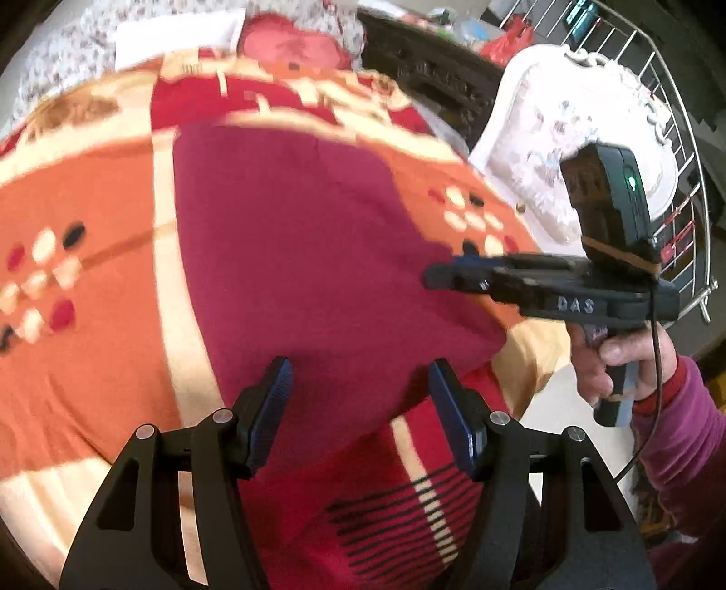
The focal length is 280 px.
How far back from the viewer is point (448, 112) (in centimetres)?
91.2

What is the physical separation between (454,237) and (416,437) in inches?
10.29

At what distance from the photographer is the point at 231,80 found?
352mm

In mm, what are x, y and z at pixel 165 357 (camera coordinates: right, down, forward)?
(-121, 39, 141)

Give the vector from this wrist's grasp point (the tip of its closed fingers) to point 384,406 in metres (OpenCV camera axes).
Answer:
(0.013, 0.021, 0.003)

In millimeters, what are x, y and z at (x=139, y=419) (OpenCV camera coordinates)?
(-127, 71, 112)

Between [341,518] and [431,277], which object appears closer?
[341,518]

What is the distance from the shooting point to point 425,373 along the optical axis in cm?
14.4

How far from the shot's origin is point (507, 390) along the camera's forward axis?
0.253m

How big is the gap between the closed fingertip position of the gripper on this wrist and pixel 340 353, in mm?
16

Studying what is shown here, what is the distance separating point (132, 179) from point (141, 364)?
18.4 cm

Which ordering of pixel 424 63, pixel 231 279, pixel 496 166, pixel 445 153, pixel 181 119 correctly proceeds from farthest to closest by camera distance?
pixel 424 63, pixel 496 166, pixel 445 153, pixel 181 119, pixel 231 279

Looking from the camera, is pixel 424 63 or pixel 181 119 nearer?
pixel 181 119

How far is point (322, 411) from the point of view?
0.129 m

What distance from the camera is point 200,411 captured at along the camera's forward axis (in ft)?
0.439

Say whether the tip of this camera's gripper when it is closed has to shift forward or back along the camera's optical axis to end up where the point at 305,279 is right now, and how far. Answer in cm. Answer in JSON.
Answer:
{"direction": "forward", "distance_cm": 2.9}

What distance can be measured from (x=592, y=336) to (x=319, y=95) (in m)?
0.541

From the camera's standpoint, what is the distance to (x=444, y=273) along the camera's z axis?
171mm

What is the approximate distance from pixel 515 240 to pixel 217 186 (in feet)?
1.302

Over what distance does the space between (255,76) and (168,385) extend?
559mm

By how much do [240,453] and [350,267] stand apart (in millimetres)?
126

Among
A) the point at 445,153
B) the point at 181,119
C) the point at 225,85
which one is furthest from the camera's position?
the point at 445,153

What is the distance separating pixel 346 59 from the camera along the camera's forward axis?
721mm

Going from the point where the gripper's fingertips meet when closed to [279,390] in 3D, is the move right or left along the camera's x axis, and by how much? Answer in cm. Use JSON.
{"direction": "left", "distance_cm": 3.0}

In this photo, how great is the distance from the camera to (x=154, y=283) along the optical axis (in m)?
0.162

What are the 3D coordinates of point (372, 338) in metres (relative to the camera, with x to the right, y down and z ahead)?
(0.007, 0.023, 0.149)

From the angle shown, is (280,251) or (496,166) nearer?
(280,251)
